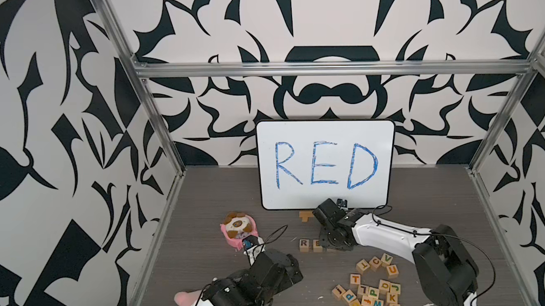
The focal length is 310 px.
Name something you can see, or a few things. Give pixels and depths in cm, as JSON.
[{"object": "white dry-erase board", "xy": [301, 165], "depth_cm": 97.4}, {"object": "wooden block letter V", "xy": [384, 262], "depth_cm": 94.8}, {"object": "wooden block letter C", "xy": [375, 263], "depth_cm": 93.8}, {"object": "wooden block letter J", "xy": [339, 291], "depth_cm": 88.6}]
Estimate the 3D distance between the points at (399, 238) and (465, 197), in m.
0.673
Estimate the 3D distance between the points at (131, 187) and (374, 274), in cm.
78.8
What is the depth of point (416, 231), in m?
0.592
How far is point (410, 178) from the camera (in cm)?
123.9
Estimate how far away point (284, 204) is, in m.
1.025
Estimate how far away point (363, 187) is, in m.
1.008
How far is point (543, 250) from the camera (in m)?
0.920
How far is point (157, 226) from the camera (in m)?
1.116
